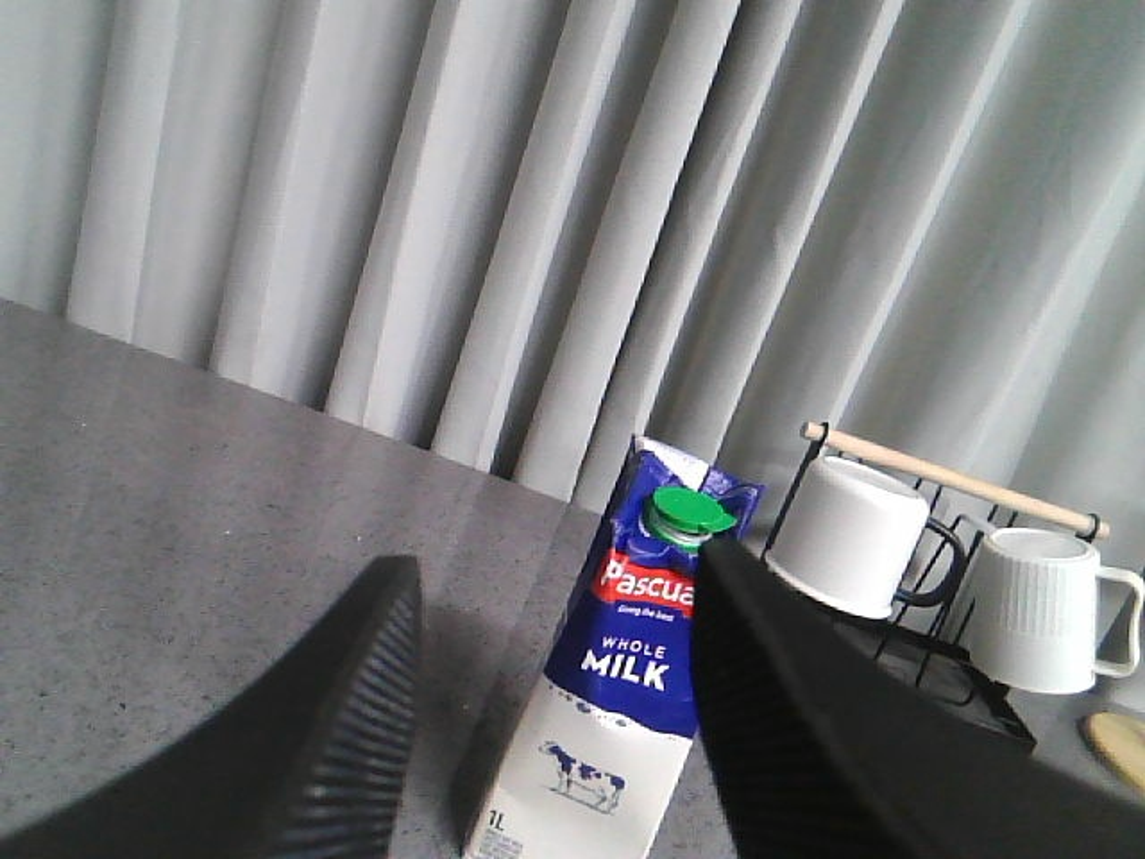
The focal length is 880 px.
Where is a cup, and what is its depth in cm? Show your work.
Pixel: (1031, 634)
Opposite edges: (1047, 691), (1067, 533)
Size in pixels = √((1067 - 1047)² + (691 - 533)²) = 159 px
Actual size ≈ 11.3 cm
Depth = focal length · actual size / size in pixels = 880 · 11.3 / 159 = 62.5 cm
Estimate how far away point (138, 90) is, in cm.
75.8
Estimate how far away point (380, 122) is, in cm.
79.4
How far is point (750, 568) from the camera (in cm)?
10.9
